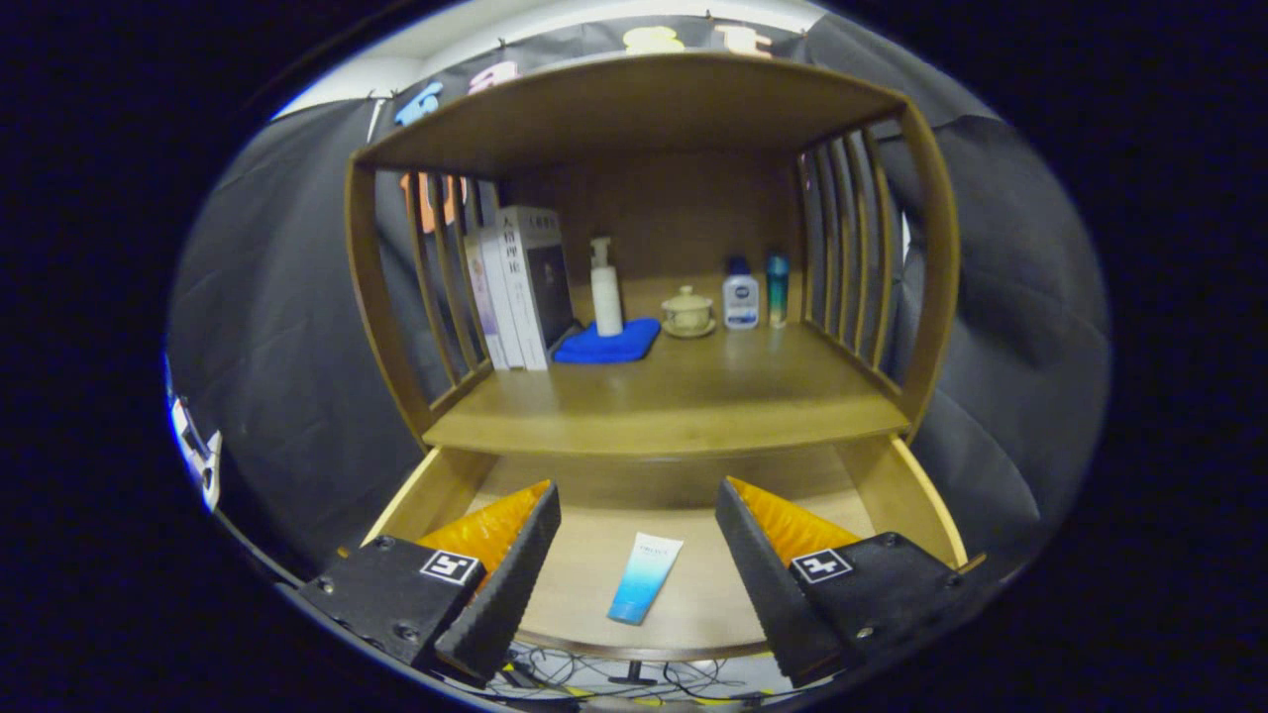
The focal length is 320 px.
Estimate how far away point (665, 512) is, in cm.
31.9
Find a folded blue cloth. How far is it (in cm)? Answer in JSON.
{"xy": [606, 342], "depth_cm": 47.2}
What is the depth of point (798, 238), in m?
0.458
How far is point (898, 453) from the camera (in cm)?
21.9
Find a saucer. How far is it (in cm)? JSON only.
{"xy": [688, 335], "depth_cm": 49.1}
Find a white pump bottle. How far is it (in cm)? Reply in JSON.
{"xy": [605, 287], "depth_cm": 50.3}
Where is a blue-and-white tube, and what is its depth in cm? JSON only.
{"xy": [645, 577], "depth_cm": 23.5}
